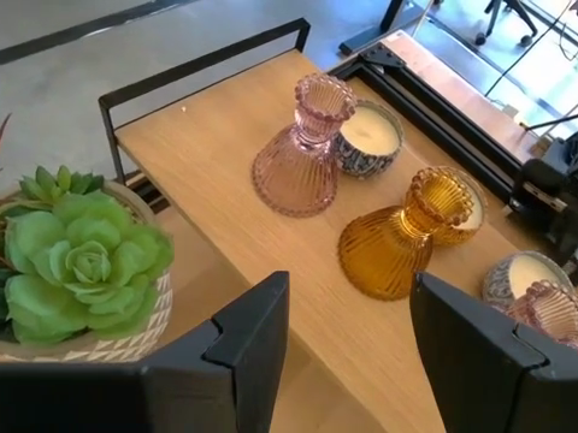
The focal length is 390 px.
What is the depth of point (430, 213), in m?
0.23
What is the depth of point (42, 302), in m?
0.21
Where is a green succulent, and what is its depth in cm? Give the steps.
Position in the image: (90, 257)
Opposite edges: (83, 196), (94, 330)
Span in pixels = sqrt((94 - 83)**2 + (330 - 196)**2) = 134 px
Real span ~ 8.6 cm
Depth = focal length * real span / span in pixels = 390 * 8.6 / 134 = 25.0 cm
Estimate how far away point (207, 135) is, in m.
0.31
